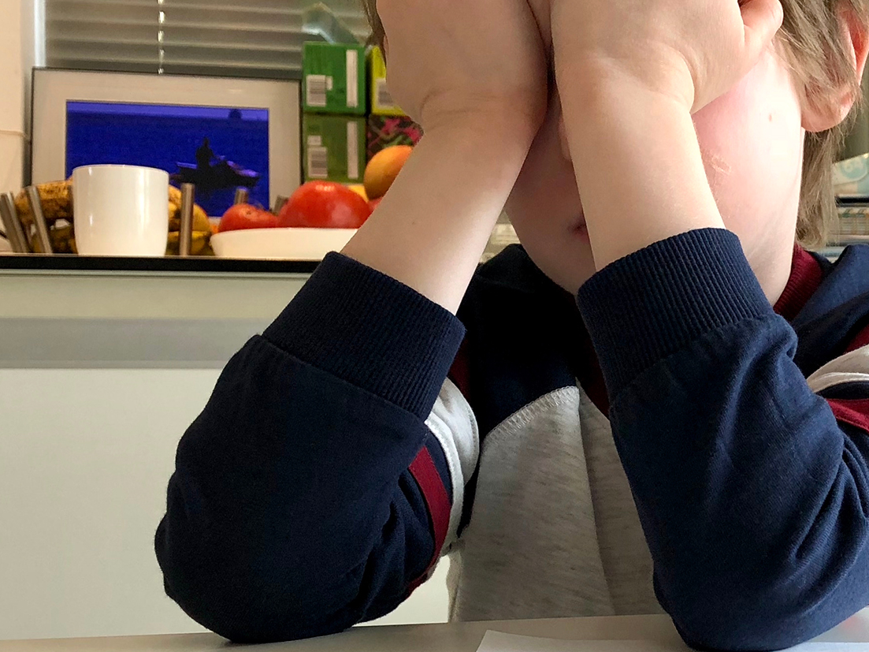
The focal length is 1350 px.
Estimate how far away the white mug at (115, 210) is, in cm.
165.1
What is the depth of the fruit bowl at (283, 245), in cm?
170.1
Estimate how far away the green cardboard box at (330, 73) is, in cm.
229.3
